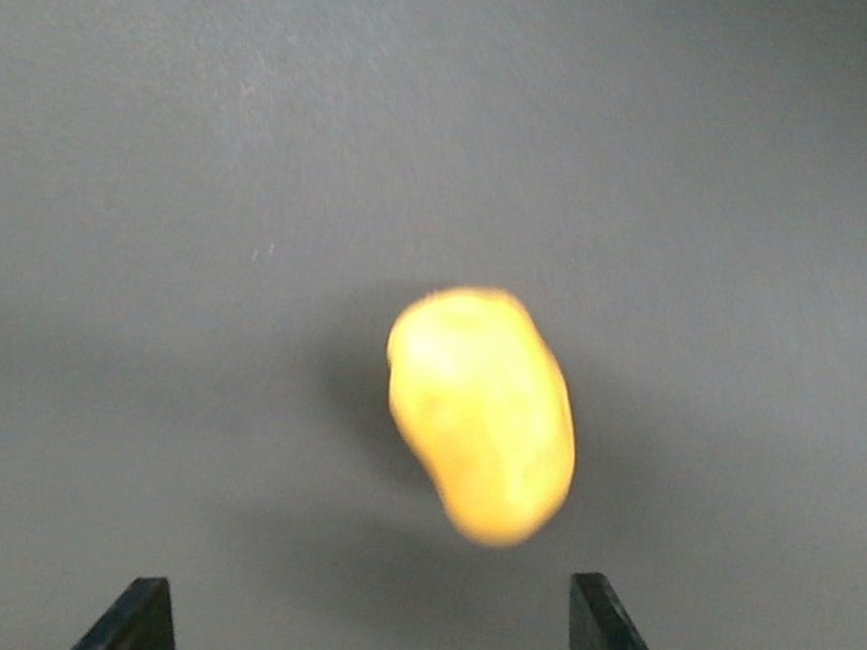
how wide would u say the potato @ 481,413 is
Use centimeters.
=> 5.8 cm
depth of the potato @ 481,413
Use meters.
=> 0.220 m
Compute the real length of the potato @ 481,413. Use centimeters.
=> 8.9 cm
